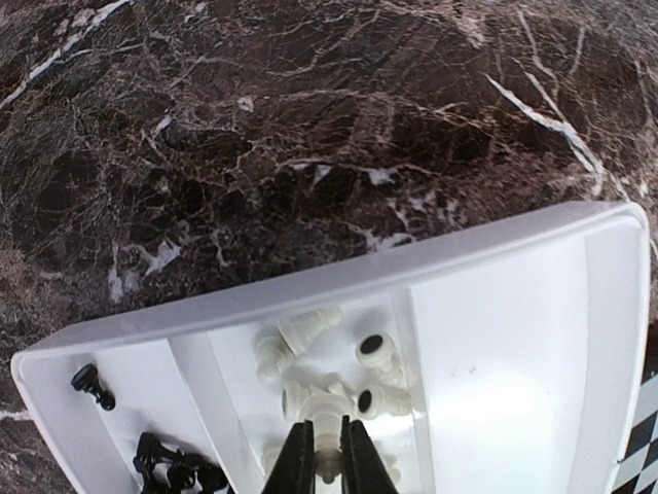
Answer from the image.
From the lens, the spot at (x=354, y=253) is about 140 mm away.
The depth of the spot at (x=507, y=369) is 144 mm.
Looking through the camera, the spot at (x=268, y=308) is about 101 mm away.
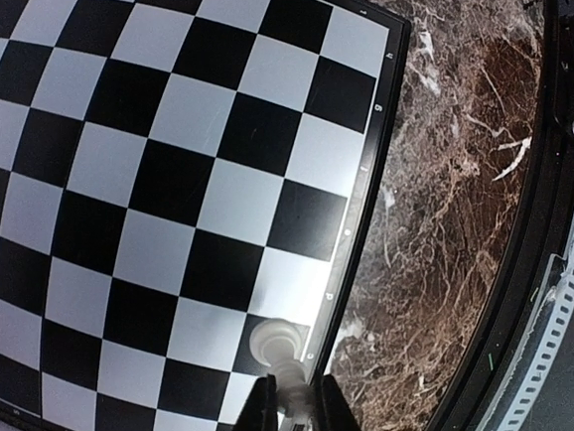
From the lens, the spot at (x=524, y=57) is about 203 mm away.
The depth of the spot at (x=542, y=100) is 208 mm.
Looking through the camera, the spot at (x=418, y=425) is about 195 mm away.
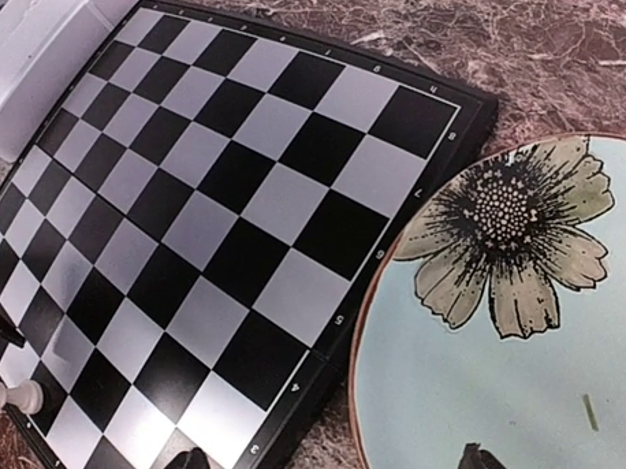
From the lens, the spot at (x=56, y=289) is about 239 mm away.
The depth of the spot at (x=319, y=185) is 212 mm.
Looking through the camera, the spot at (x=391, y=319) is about 179 mm away.
